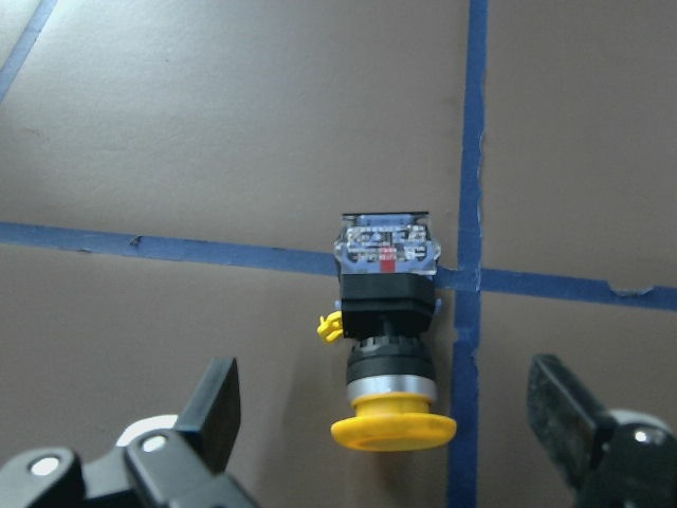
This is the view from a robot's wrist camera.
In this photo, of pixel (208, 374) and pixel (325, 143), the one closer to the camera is pixel (208, 374).
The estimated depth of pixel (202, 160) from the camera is 225 mm.
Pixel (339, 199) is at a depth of 214 mm.
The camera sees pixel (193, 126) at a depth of 235 mm.
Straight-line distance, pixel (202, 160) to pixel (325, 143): 56 mm.
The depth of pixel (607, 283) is 193 mm.
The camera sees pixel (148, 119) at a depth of 238 mm.
